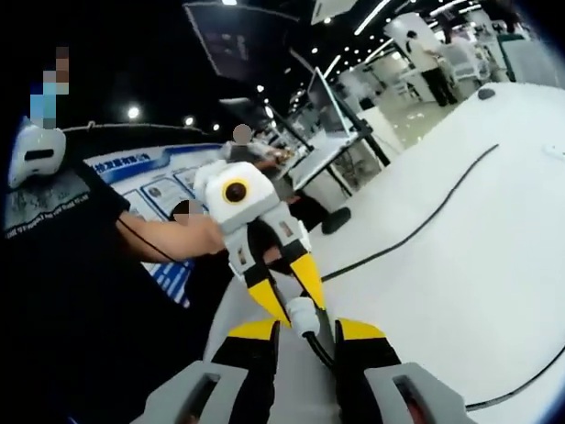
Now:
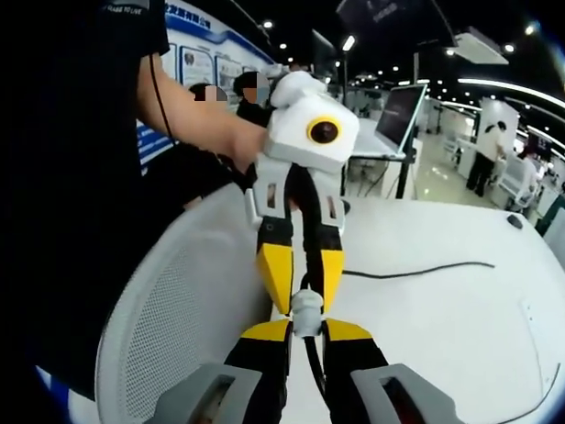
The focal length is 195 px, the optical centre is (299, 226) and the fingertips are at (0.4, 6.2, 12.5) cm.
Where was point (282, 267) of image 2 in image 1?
[267, 296]
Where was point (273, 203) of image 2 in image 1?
[244, 260]
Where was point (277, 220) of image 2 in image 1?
[251, 269]
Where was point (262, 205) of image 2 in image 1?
[239, 266]
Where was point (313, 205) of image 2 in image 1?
[273, 239]
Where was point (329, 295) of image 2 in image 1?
[316, 293]
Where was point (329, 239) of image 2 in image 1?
[295, 252]
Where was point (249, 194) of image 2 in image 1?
[230, 266]
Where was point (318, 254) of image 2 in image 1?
[291, 269]
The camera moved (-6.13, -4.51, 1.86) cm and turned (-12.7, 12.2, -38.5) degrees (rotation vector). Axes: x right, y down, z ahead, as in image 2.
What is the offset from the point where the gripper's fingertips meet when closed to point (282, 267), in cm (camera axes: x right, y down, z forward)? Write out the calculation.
In image 1: (267, 296)
Lens distortion: small
Corrected for the turn = (267, 296) rotated by (12.7, -12.2, 38.5) degrees = (202, 207)
Disparity in x = 202 - 282 = -80 px
Pixels from centre = 202 - 299 = -97 px
Depth = (focal length * move right - pixels from centre * move ahead) / disparity = (195 * (-6.13) - (-97) * 1.86) / (-80) = (-1195.35 - (-180.42)) / (-80) = -1014.93 / (-80) = 12.7 cm
Right of the camera = (x - centre x) * depth / focal length = (282 - 299) * 12.7 / 195 = -1.1 cm
Down from the camera = (y - centre y) * depth / focal length = (267 - 226) * 12.7 / 195 = 2.7 cm
From the fingertips = (right, down, depth) - fingertips = (-1.1, 2.7, 12.7) - (0.4, 6.2, 12.5) = (-1.5, -3.5, 0.2) cm
Is that point where the fingertips would close? no
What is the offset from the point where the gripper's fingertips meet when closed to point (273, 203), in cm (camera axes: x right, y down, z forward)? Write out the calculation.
In image 1: (244, 260)
Lens distortion: small
Corrected for the turn = (244, 260) rotated by (12.7, -12.2, 38.5) degrees = (202, 160)
Disparity in x = 202 - 273 = -71 px
Pixels from centre = 202 - 299 = -97 px
Depth = (focal length * move right - pixels from centre * move ahead) / disparity = (195 * (-6.13) - (-97) * 1.86) / (-71) = (-1195.35 - (-180.42)) / (-71) = -1014.93 / (-71) = 14.3 cm
Right of the camera = (x - centre x) * depth / focal length = (273 - 299) * 14.3 / 195 = -1.9 cm
Down from the camera = (y - centre y) * depth / focal length = (203 - 226) * 14.3 / 195 = -1.7 cm
From the fingertips = (right, down, depth) - fingertips = (-1.9, -1.7, 14.3) - (0.4, 6.2, 12.5) = (-2.3, -7.9, 1.8) cm
Is that point where the fingertips would close? no
